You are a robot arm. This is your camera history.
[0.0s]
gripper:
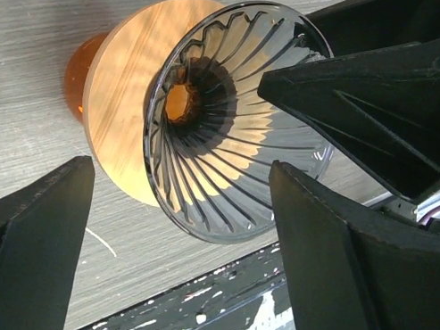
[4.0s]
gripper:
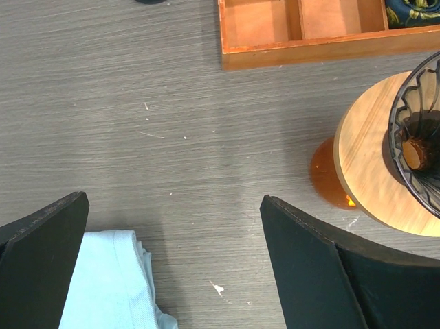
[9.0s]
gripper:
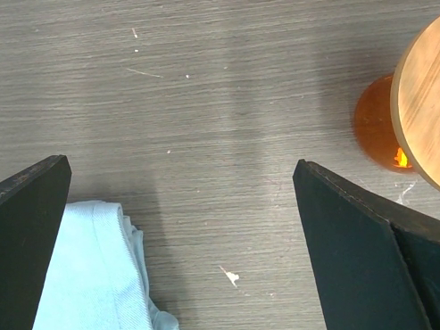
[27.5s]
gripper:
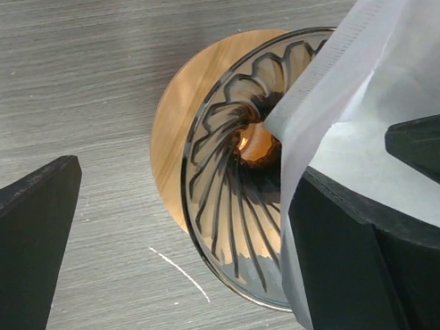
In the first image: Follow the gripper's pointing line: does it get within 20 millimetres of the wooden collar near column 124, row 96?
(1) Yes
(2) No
(2)
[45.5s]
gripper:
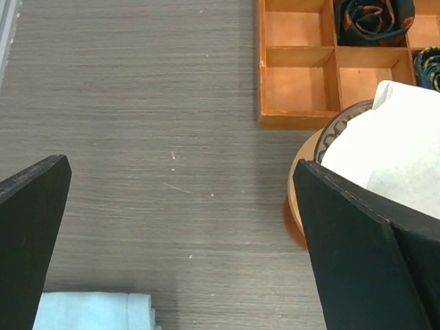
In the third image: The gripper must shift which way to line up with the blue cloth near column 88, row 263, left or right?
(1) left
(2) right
(1)
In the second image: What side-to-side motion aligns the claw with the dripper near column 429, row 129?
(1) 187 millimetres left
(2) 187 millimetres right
(2)
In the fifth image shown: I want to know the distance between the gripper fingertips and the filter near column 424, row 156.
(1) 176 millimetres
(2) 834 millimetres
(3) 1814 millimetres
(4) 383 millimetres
(1)
